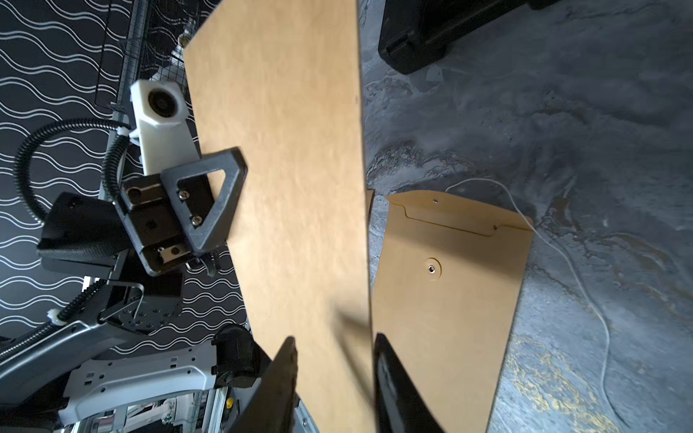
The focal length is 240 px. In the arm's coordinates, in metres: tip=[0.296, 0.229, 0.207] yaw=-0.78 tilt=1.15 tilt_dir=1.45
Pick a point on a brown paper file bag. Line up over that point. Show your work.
Brown paper file bag: at (456, 244)
Where the gripper would land: (350, 348)
Gap right in the image ≈ -0.048 m, after correcting for the viewing angle (in raw pixels, the point is right of the landing spot)
Gap up in the image ≈ 0.075 m
Image right, in the arm's axes = (cos(yaw), sin(yaw)) = (cos(-0.78), sin(-0.78)) = (0.711, -0.703)
Image up, in the arm's axes = (-sin(yaw), cos(yaw)) = (0.703, 0.711)
Move = gap right × image right + gap up × image up = -0.048 × (0.711, -0.703) + 0.075 × (0.703, 0.711) = (0.019, 0.087) m
New position = tip + move = (0.296, 0.229) + (0.019, 0.087) = (0.315, 0.316) m
Distance to move = √(0.019² + 0.087²) = 0.089 m
Lined up before the move (within 0.02 m)? 0.089 ≥ 0.02, so no
